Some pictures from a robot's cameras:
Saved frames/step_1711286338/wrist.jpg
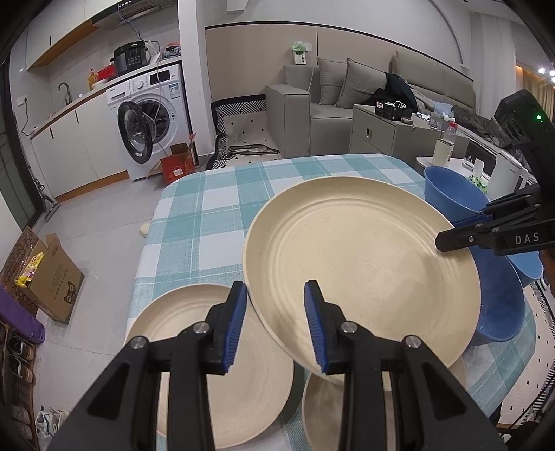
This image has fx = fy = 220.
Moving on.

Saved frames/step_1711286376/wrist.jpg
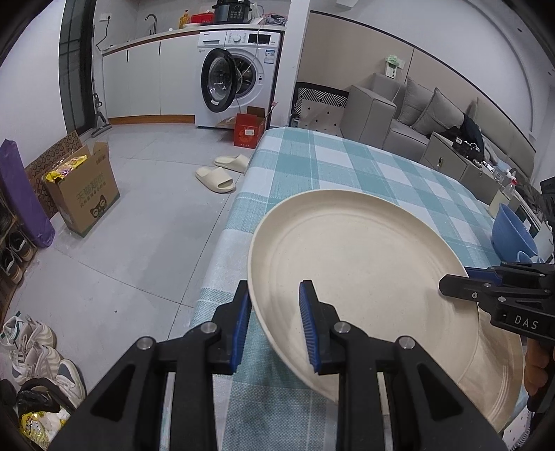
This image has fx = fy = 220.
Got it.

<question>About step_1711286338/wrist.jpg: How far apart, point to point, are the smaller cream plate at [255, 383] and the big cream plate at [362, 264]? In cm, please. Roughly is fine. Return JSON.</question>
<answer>{"result_cm": 16}</answer>
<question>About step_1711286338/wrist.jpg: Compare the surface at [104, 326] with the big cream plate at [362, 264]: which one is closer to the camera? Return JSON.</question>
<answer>{"result": "big cream plate at [362, 264]"}</answer>
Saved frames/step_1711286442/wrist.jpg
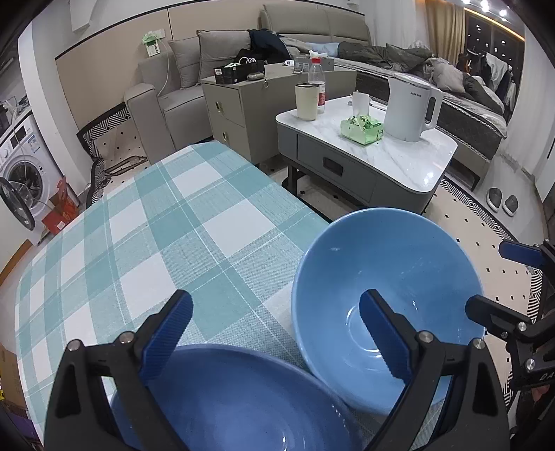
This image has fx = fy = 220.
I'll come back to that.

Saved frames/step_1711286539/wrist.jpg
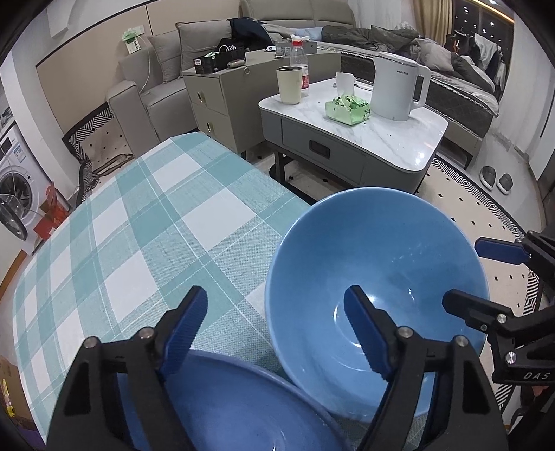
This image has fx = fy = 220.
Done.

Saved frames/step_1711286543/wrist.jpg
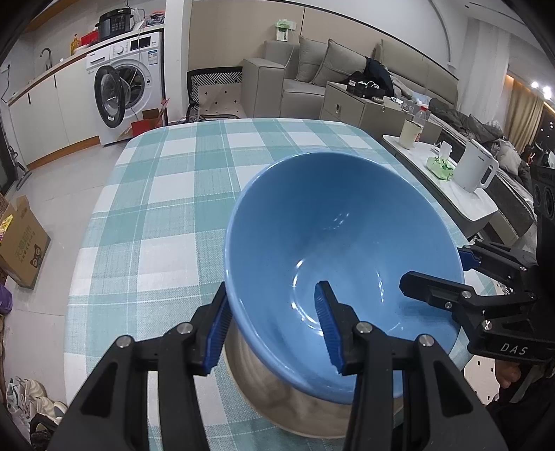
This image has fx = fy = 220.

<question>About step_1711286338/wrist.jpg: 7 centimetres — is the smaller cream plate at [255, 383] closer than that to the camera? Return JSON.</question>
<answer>{"result": false}</answer>
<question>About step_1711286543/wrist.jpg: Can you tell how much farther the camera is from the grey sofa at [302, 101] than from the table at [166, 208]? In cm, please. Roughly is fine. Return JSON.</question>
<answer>{"result_cm": 105}</answer>
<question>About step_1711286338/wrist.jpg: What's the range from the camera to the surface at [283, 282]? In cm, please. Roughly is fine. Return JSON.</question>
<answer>{"result_cm": 15}</answer>
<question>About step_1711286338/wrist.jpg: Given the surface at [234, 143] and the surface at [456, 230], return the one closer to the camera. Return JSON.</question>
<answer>{"result": "surface at [456, 230]"}</answer>
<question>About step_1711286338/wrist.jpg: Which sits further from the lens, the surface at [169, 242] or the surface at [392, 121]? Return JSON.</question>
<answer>{"result": "surface at [392, 121]"}</answer>
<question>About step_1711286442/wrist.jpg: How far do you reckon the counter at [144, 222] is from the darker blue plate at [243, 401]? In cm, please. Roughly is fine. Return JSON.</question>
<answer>{"result_cm": 30}</answer>
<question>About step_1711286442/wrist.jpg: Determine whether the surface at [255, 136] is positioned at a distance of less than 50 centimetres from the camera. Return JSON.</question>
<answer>{"result": false}</answer>
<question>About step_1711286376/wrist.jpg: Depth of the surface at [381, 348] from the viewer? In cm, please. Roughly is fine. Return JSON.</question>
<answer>{"result_cm": 7}</answer>
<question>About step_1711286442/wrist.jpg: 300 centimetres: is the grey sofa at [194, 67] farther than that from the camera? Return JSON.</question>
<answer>{"result": false}</answer>
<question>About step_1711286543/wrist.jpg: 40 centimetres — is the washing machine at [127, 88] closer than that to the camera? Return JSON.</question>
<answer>{"result": false}</answer>
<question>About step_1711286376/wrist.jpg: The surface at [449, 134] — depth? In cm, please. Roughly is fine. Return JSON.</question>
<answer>{"result_cm": 125}</answer>
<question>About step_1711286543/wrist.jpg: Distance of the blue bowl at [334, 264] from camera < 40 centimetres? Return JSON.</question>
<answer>{"result": true}</answer>
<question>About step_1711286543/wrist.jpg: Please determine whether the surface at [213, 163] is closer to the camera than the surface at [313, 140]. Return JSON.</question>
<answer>{"result": true}</answer>
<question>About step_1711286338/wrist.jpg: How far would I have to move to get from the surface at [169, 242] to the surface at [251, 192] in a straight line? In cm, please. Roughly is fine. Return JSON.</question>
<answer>{"result_cm": 20}</answer>
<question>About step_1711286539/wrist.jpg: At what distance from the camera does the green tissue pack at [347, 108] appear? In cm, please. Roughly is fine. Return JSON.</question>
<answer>{"result_cm": 52}</answer>
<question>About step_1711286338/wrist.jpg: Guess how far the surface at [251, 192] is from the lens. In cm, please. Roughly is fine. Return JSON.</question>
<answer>{"result_cm": 45}</answer>
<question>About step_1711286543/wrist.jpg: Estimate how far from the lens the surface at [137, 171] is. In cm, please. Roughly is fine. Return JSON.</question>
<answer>{"result_cm": 35}</answer>
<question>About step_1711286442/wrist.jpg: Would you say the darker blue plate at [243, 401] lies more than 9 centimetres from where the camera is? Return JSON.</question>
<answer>{"result": true}</answer>
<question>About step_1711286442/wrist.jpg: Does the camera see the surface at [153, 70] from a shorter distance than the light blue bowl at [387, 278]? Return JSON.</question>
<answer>{"result": false}</answer>
